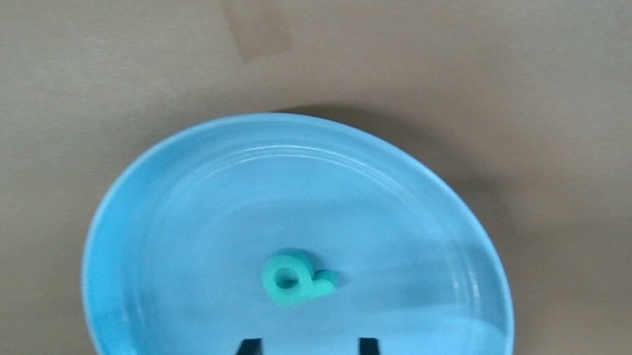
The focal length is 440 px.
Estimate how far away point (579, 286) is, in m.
0.193
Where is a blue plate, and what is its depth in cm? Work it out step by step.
Position in the image: (201, 216)
Edges: (82, 287), (509, 287)
Apparent size = 509 − 82 = 427 px
Actual size ≈ 18.8 cm
Depth = focal length × actual size ÷ apparent size = 440 × 18.8 ÷ 427 = 19.4 cm
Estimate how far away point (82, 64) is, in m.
0.193
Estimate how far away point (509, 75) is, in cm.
17.0
